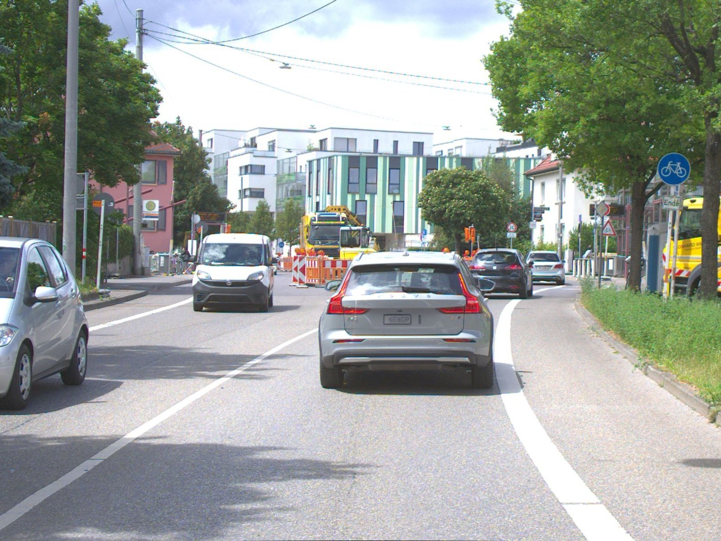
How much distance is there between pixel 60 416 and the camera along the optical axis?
13881mm

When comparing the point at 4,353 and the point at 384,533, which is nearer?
the point at 384,533

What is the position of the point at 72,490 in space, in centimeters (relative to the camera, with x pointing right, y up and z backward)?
(-179, -136, -961)

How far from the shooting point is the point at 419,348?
15.4m

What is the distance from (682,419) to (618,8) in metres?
12.7

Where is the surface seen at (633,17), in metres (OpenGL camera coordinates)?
(4.38, 4.03, -24.76)

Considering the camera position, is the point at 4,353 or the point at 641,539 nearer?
the point at 641,539

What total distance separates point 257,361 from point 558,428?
25.5 feet

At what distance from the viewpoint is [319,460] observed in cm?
1113

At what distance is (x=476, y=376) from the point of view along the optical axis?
53.2 feet

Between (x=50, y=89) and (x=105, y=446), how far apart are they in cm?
4454

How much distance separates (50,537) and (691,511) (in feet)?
12.2

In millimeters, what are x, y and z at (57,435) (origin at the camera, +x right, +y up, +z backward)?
(-2437, -1319, -12423)

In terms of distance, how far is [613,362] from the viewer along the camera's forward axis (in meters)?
20.3

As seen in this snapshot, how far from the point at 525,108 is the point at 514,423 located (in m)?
32.1

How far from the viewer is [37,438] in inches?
483

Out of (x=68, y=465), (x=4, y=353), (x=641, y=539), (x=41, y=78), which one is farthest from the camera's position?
(x=41, y=78)

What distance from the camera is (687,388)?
52.1 ft

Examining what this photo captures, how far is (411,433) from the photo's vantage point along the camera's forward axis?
1282 cm

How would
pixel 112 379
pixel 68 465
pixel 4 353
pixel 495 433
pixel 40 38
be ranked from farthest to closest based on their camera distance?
pixel 40 38 > pixel 112 379 > pixel 4 353 > pixel 495 433 > pixel 68 465

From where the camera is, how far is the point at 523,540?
816cm

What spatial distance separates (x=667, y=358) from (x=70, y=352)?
723 centimetres

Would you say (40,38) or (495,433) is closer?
(495,433)
